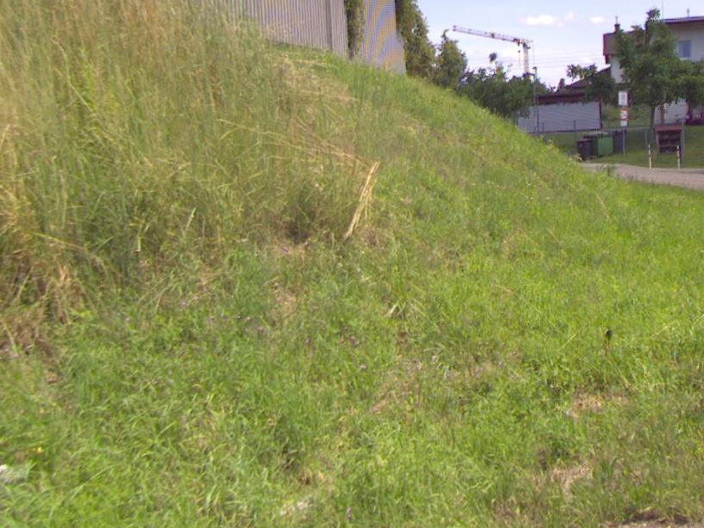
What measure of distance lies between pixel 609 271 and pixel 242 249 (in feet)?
12.8

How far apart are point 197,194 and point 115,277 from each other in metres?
1.03

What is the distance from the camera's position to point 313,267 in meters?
5.84

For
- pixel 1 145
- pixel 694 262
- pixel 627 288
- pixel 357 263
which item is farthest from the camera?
pixel 694 262

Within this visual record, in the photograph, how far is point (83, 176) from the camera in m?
4.89

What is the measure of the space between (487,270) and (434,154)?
9.07 feet

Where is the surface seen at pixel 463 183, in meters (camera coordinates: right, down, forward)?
(1.16, -0.80, 8.83)

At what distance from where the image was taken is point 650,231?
31.8 ft

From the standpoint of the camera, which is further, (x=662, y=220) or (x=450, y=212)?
(x=662, y=220)

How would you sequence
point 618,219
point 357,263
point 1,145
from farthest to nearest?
point 618,219
point 357,263
point 1,145

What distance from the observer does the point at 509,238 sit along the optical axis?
25.4ft

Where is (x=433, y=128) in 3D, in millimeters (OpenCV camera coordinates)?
(964, -1542, 10010)

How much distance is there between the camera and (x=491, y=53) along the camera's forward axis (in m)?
53.4

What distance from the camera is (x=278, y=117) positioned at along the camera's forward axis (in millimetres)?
6900

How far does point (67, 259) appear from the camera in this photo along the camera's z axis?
4.75 metres

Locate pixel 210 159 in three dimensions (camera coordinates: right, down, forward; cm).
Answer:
(-91, -65, 553)

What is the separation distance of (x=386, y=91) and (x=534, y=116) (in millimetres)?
41740

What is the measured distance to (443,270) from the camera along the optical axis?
263 inches

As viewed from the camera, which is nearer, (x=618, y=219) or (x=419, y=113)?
(x=618, y=219)

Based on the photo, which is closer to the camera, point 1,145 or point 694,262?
point 1,145

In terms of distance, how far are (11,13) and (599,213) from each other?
6.43 metres

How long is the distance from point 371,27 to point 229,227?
12.9 metres

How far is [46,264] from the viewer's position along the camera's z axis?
14.9 ft
